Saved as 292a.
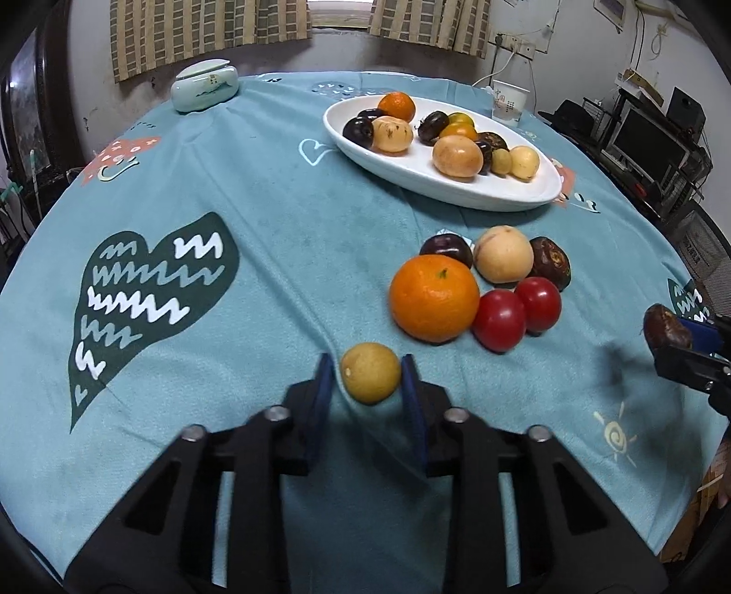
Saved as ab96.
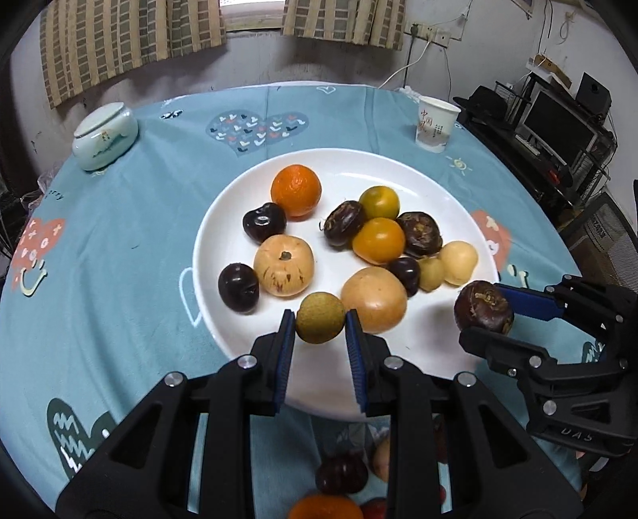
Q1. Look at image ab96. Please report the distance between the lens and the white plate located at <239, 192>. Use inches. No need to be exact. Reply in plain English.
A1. The white plate located at <239, 192> sits 8 inches from the camera.

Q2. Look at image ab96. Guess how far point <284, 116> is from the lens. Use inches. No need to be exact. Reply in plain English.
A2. As far as I can tell, point <284, 116> is 14 inches from the camera.

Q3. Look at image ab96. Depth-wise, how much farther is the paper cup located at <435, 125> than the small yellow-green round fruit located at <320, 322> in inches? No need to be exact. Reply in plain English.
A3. The front-to-back separation from the small yellow-green round fruit located at <320, 322> back to the paper cup located at <435, 125> is 8 inches.

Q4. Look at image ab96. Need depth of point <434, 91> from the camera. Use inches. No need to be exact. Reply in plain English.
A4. In camera coordinates, point <434, 91> has a depth of 36 inches.

